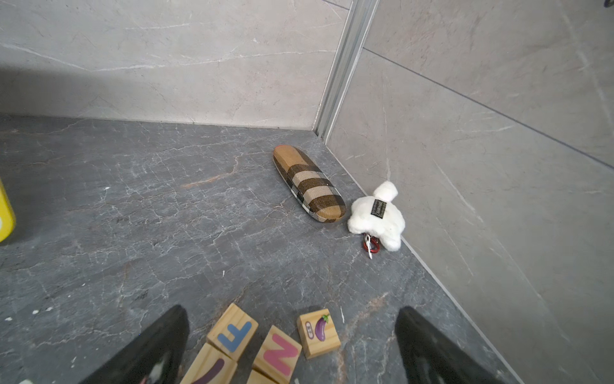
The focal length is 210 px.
Your fingertips get to the block at pixel [320, 340] if you move the hand 21 mm to the right, 105 mm down and 52 mm forward.
